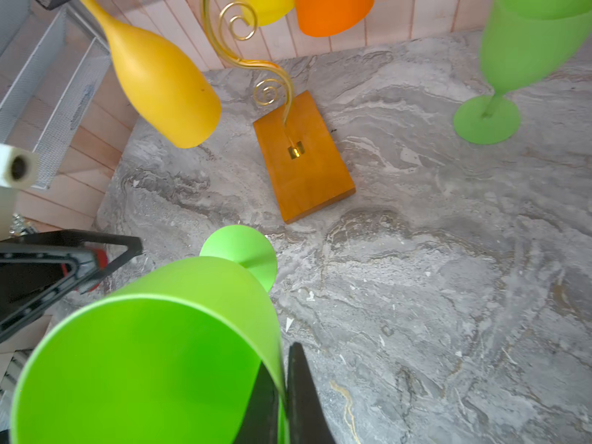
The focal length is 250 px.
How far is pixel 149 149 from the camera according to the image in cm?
60.0

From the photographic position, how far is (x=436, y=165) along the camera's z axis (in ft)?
1.22

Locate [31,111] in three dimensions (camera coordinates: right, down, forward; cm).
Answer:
(-54.2, -21.1, 46.6)

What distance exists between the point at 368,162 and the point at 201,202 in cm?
32.4

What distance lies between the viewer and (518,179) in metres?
0.34

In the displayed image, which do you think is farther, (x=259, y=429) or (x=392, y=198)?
(x=392, y=198)

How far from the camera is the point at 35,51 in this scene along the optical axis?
1.442 feet

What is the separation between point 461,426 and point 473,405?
0.079 ft

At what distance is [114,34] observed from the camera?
19.8cm

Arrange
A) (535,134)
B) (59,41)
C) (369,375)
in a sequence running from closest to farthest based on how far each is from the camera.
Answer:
(369,375) → (535,134) → (59,41)

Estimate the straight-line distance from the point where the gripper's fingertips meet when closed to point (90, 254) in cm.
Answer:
15.8

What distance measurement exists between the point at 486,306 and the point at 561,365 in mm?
72

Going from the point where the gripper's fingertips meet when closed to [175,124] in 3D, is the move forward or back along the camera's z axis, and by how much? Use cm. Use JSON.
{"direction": "forward", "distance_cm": 16.0}

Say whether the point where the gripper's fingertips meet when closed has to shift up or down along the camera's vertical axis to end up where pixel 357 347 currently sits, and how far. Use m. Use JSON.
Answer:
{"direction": "down", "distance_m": 0.103}

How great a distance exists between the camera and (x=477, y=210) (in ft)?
1.11

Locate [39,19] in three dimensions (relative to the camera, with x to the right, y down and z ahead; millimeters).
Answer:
(-531, -392, 468)

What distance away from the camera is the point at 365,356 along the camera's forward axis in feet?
1.07

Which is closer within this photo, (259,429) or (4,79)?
(259,429)

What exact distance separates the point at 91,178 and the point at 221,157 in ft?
1.35

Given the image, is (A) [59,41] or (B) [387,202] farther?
(A) [59,41]

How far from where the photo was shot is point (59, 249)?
15.9 centimetres

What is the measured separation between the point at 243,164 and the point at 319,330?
0.32 metres

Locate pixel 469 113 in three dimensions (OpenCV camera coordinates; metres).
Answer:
(0.248, -0.147, 0.375)

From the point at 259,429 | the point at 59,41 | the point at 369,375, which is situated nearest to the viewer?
the point at 259,429

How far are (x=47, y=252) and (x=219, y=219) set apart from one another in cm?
31.1

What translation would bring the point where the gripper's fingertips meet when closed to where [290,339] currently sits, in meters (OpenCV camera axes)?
(-0.003, 0.108, 0.263)

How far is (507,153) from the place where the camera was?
0.35 metres
